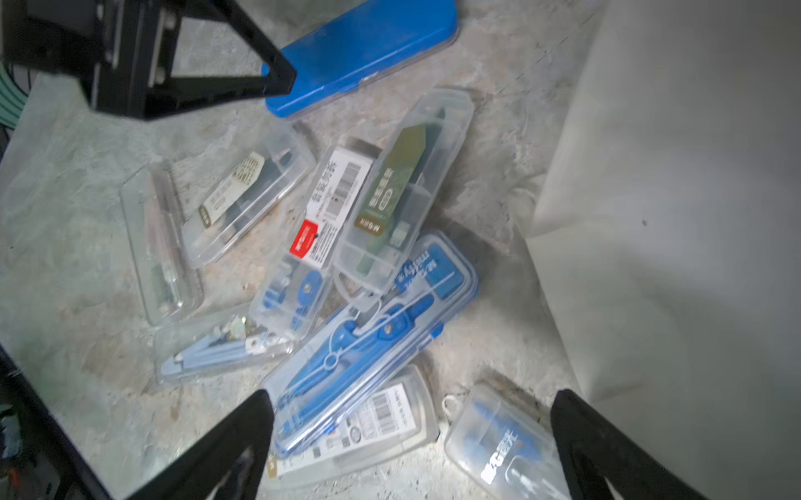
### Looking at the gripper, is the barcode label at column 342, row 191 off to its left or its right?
left

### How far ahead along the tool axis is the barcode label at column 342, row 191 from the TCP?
4.9 inches

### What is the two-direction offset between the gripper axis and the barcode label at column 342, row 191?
left 1.8 inches; up 1.3 inches

